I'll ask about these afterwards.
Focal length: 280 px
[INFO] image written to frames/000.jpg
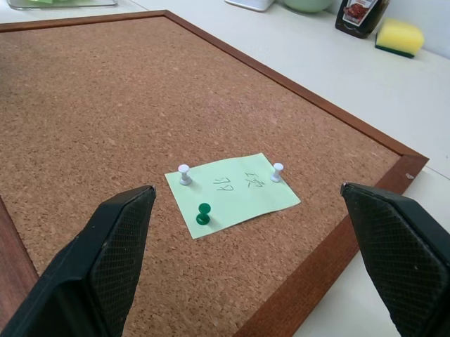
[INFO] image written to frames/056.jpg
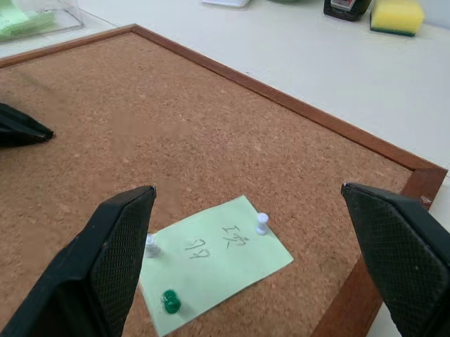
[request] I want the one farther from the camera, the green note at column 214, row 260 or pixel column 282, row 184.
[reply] pixel column 282, row 184
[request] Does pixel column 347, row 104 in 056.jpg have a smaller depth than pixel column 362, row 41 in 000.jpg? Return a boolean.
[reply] True
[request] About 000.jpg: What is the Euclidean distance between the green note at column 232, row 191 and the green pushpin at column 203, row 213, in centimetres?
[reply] 3.4
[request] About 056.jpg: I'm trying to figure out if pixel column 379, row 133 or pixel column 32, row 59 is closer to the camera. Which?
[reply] pixel column 379, row 133
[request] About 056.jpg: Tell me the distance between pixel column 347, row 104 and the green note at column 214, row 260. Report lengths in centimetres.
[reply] 21.6
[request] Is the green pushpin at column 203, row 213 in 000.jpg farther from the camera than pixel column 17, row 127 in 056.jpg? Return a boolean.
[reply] False
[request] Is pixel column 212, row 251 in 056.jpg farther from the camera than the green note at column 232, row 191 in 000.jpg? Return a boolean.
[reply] False
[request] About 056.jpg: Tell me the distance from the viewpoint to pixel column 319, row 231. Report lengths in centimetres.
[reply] 16.1
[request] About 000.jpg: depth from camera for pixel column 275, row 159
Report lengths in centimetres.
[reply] 20.9
